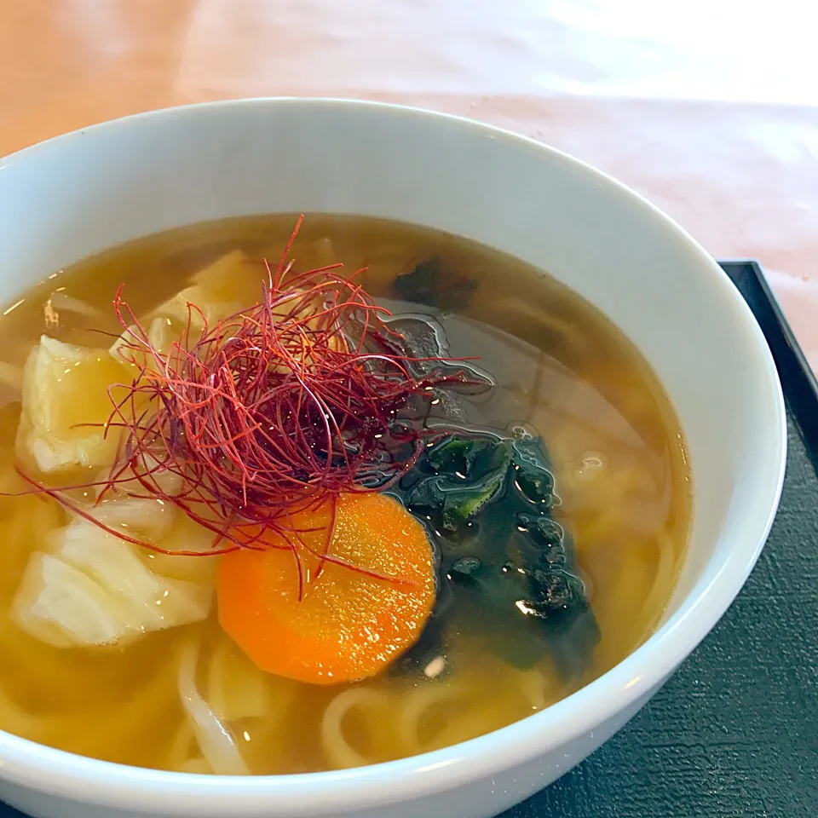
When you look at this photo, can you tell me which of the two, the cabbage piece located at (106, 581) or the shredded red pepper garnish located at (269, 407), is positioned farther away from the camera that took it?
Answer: The shredded red pepper garnish is more distant.
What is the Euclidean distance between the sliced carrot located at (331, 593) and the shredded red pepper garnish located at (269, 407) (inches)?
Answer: My estimate is 1.9 inches.
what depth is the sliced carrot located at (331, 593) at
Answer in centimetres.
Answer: It's about 20.7 centimetres away.
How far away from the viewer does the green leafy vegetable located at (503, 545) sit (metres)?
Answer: I'd say 0.216 metres.
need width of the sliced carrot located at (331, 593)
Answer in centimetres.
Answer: 3.8 centimetres wide.
